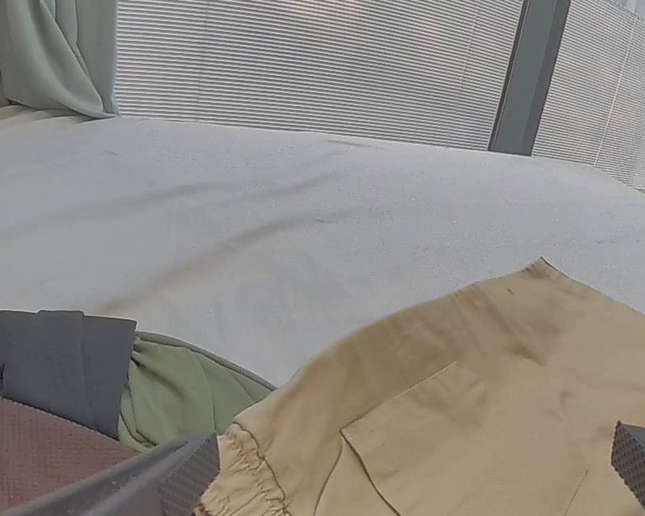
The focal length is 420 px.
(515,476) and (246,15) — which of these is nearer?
(515,476)

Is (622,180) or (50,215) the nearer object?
(50,215)

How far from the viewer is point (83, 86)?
868 mm

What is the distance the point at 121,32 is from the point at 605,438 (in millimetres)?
1221

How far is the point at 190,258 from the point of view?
1.386 ft

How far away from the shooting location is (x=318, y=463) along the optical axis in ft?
0.631

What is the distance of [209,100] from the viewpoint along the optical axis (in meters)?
1.108

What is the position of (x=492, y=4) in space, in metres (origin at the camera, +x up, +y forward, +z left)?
(0.846, 1.178, -0.540)

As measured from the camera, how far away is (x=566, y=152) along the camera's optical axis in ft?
4.709

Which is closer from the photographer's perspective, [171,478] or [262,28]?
[171,478]

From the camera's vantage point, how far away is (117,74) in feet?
3.275

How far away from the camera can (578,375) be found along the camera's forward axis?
31.9 cm

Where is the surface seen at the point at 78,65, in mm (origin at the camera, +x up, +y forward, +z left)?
(410, 842, 557)

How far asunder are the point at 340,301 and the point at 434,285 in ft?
0.373

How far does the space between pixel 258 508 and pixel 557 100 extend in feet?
5.277

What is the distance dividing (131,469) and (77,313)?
234 millimetres

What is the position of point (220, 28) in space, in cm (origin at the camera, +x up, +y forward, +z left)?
(59.2, 102.6, 28.6)

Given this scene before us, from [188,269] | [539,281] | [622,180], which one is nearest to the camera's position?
[188,269]

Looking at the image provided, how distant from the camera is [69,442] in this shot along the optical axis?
184 millimetres

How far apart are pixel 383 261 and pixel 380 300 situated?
3.46 inches

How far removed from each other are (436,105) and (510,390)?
3.924 ft

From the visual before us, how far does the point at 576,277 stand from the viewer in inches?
20.02

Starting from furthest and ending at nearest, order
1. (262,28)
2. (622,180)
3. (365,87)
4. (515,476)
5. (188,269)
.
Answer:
1. (622,180)
2. (365,87)
3. (262,28)
4. (188,269)
5. (515,476)
